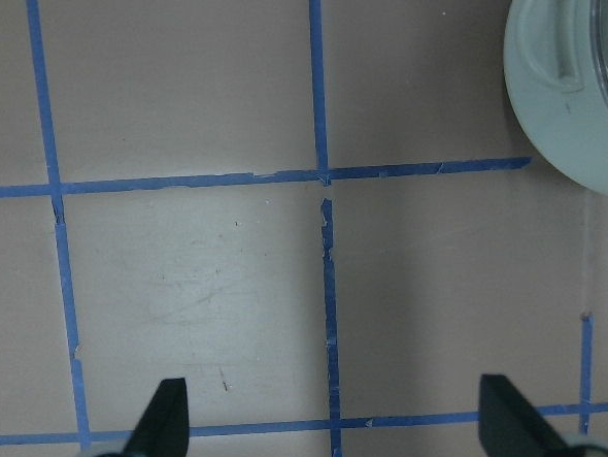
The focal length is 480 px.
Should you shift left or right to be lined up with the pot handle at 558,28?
Right
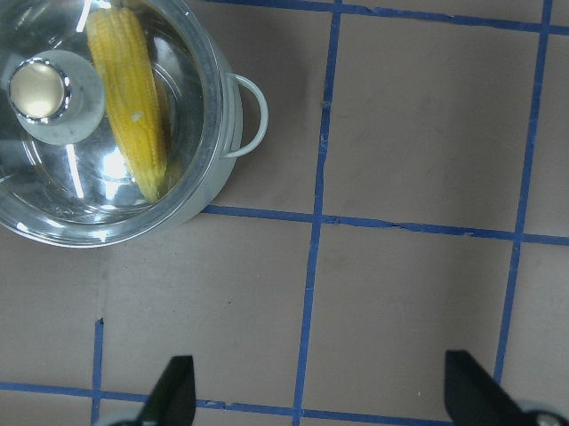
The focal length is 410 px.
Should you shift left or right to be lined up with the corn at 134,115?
Left
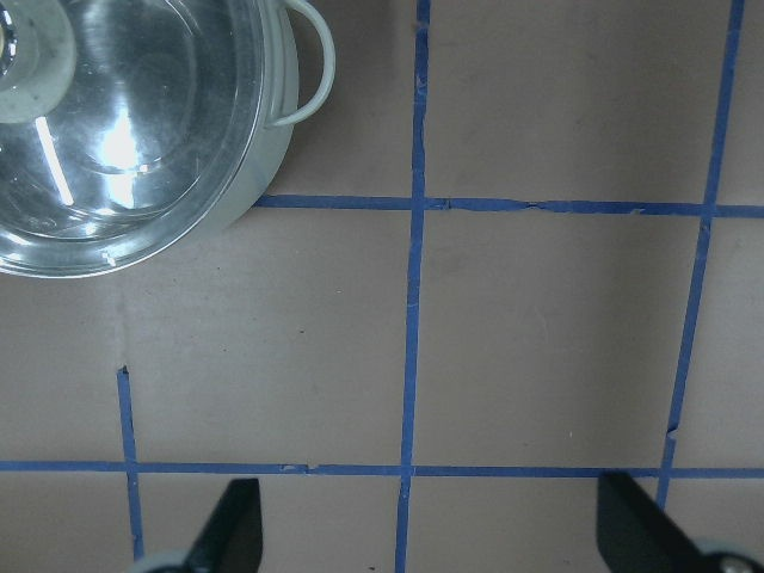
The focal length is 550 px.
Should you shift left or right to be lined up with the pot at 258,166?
Left
